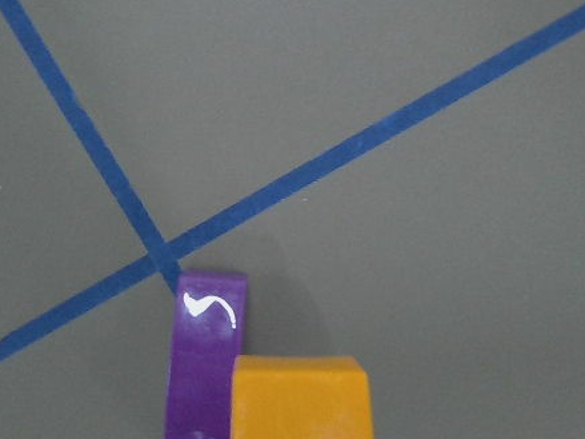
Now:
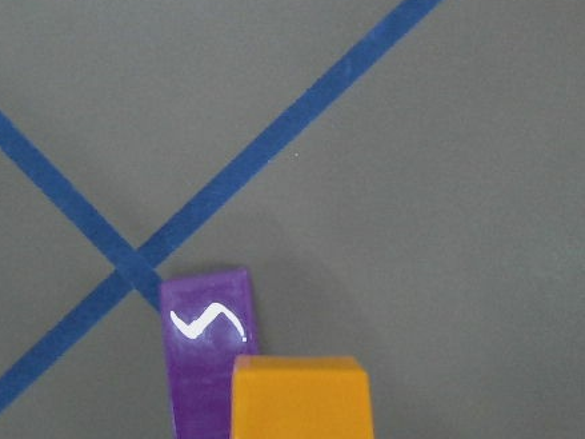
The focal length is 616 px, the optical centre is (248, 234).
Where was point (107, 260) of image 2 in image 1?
[142, 245]
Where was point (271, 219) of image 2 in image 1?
[273, 243]
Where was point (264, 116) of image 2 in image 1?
[287, 164]
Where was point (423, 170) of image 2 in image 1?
[398, 233]
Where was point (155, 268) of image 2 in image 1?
[177, 260]
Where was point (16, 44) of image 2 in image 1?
[109, 64]
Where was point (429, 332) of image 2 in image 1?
[372, 356]
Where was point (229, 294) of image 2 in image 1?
[231, 293]
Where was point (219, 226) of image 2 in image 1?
[233, 239]
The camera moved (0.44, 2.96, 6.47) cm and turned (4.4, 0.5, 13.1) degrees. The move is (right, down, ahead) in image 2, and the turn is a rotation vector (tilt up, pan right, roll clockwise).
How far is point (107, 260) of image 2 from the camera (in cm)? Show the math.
Match in image 1: (142, 245)
Lens distortion: small
Corrected for the turn = (142, 245) rotated by (-4.4, -0.5, -13.1) degrees = (147, 317)
Shift in y = 317 − 260 = 57 px
Pixels from centre = 317 − 234 = 83 px
Depth = (focal length × move down − pixels from centre × move ahead) / shift = (616 × 2.96 − 83 × 6.47) / 57 = (1823.36 − 537.01) / 57 = 1286.35 / 57 = 22.6 cm
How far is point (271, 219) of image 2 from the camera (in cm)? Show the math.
Match in image 1: (273, 243)
Lens distortion: small
Corrected for the turn = (273, 243) rotated by (-4.4, -0.5, -13.1) degrees = (275, 285)
Shift in y = 285 − 219 = 66 px
Pixels from centre = 285 − 234 = 51 px
Depth = (focal length × move down − pixels from centre × move ahead) / shift = (616 × 2.96 − 51 × 6.47) / 66 = (1823.36 − 329.97) / 66 = 1493.39 / 66 = 22.6 cm
